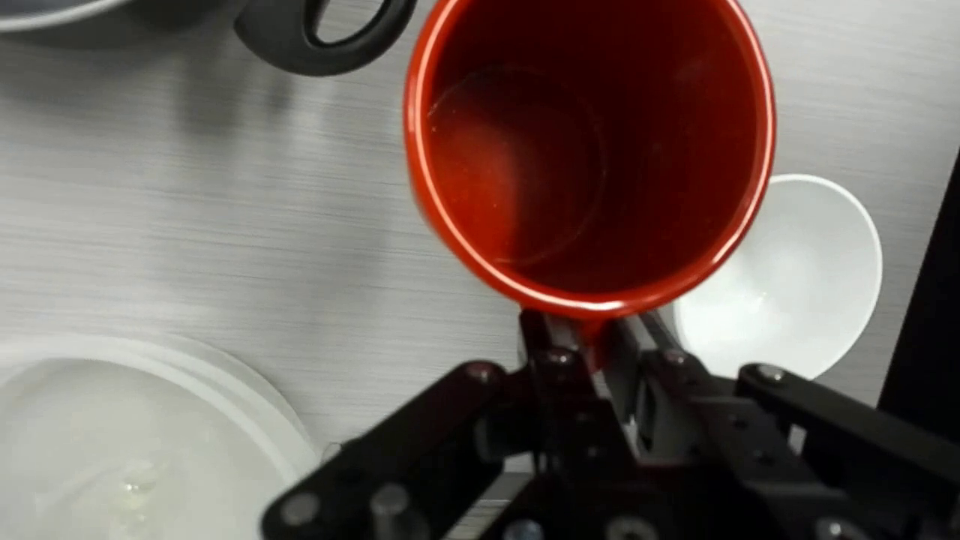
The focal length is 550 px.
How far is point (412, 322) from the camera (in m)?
0.368
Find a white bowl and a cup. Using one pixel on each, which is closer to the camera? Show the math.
White bowl: pixel (778, 312), depth ≈ 35.8 cm
Cup: pixel (588, 115), depth ≈ 20.6 cm
Compare the depths: 20.6 < 35.8
Answer: cup
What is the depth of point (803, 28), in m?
0.354
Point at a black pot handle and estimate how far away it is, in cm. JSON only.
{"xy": [278, 23], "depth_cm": 21.9}
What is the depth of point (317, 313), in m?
0.357
